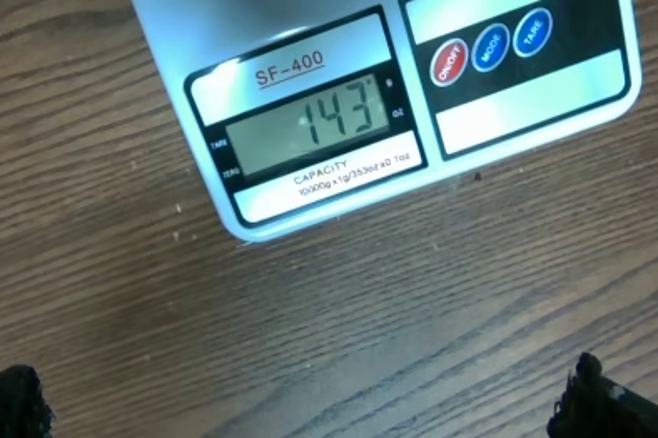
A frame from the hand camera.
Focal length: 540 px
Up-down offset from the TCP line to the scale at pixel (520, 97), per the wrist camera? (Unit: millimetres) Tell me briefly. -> About 25 millimetres up.
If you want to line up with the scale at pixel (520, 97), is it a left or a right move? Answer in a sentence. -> The answer is right.
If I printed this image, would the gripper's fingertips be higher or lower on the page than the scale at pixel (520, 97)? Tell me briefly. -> In the image, the gripper's fingertips appear lower than the scale at pixel (520, 97).
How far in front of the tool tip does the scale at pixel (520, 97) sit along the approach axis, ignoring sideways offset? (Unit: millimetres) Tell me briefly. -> 110 millimetres in the pointing direction.
